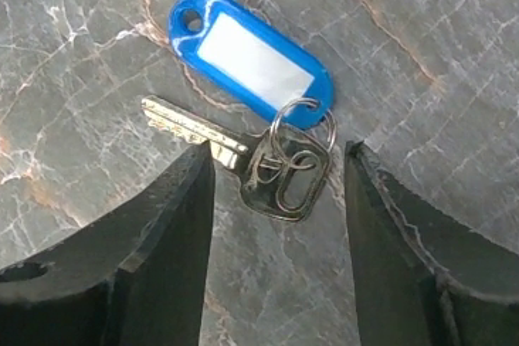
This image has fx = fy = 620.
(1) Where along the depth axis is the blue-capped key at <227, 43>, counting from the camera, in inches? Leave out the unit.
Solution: 6.4
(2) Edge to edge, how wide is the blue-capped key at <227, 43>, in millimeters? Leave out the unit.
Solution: 20
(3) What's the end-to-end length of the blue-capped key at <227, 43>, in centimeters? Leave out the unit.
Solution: 5.0
